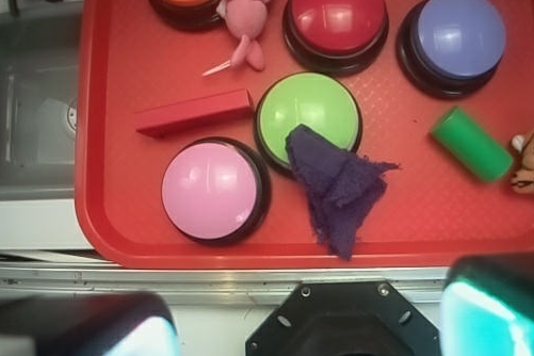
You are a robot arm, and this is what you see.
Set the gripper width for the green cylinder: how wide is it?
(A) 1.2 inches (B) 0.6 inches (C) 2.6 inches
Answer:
A
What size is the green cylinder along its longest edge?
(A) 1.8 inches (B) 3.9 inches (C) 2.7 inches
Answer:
C
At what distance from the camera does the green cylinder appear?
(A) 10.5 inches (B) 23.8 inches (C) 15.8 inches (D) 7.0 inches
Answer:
A
